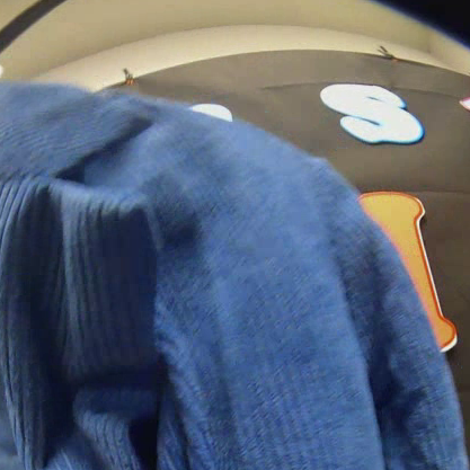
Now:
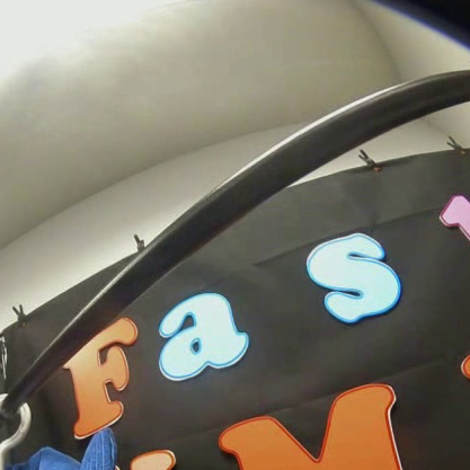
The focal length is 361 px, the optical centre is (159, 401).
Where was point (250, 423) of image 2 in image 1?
hidden
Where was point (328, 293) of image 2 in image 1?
[344, 117]
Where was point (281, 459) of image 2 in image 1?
hidden
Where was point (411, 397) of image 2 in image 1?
[440, 217]
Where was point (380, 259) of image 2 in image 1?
[400, 107]
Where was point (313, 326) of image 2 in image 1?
[328, 138]
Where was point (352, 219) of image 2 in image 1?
[369, 78]
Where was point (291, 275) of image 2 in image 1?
[302, 101]
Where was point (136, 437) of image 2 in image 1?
hidden
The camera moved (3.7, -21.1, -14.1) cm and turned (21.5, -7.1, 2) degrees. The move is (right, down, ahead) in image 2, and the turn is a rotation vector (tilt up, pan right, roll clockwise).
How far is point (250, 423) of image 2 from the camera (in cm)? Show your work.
In image 1: hidden, so can't triangulate
Depth by eye ≈ 78.4 cm
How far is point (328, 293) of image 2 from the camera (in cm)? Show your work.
In image 1: (344, 117)
Lens distortion: too large to triangulate
Depth by eye ≈ 77.4 cm
